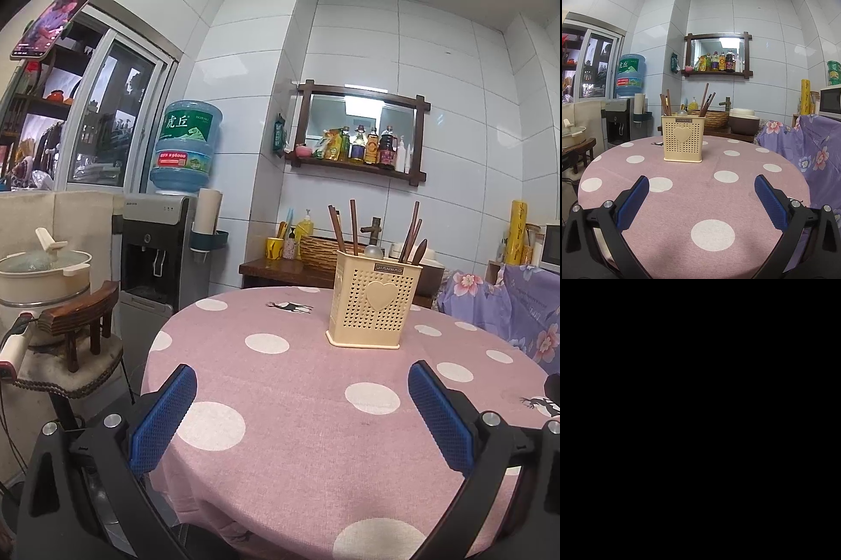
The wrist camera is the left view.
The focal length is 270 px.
Question: Camera-to-metal spoon located at (371, 250) range?
Answer: Approximately 0.44 m.

Question: how about the round pink polka-dot table located at (302, 414), is it farther than 0.1 m from the camera
Yes or no?
Answer: Yes.

Question: Guess how far the spot at pixel (435, 185) is from the lens.
Answer: Approximately 1.21 m.

Question: Of the two, the spot at pixel (122, 133) and the cream perforated utensil holder located at (371, 302), which is closest to the camera?
Answer: The cream perforated utensil holder located at (371, 302).

Question: Depth of the spot at pixel (490, 209) from the viewer?
Answer: Approximately 1.13 m.

